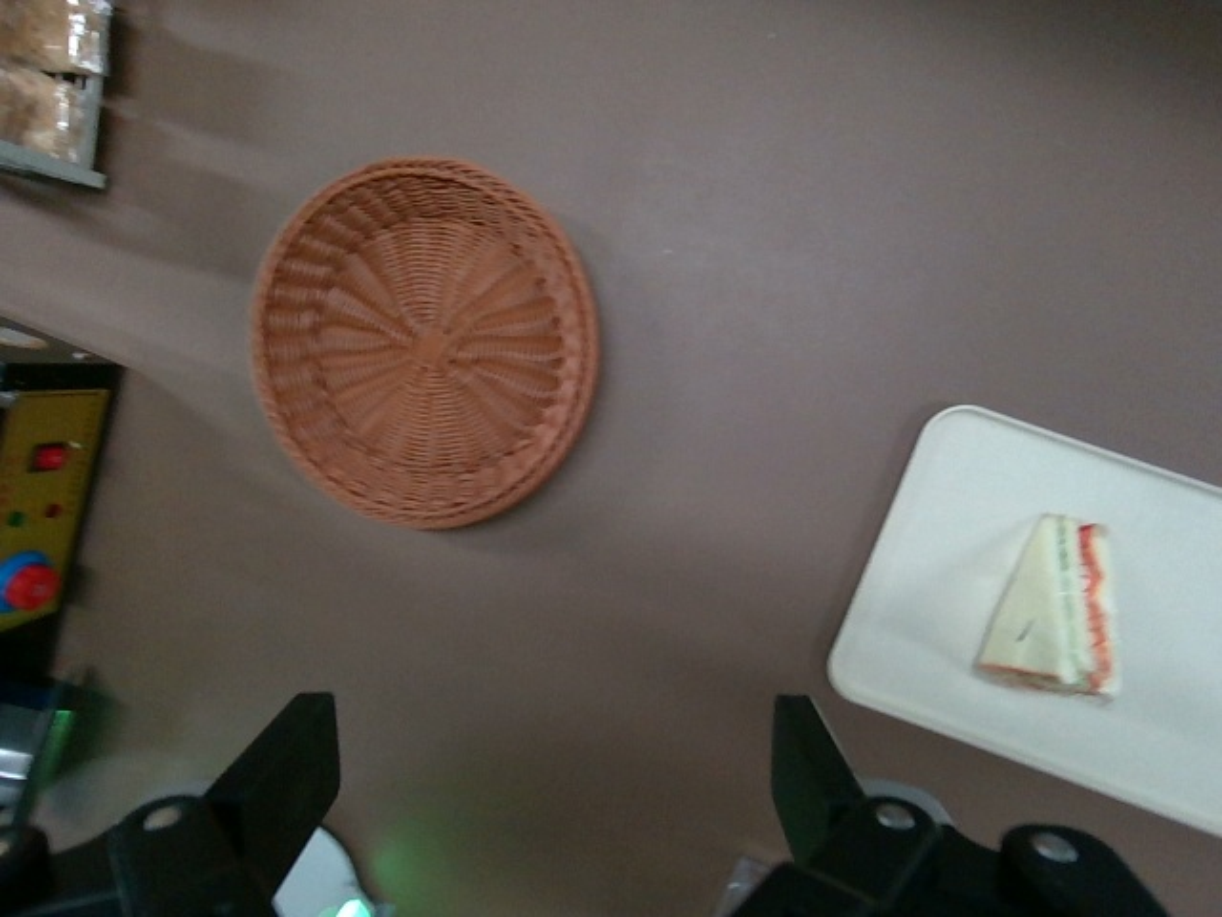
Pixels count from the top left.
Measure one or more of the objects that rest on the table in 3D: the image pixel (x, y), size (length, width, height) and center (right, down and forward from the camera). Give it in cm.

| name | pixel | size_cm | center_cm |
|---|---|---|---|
| brown wicker basket | [424, 335] | [28.4, 28.3, 5.3] | [-15.3, -9.1, 61.9] |

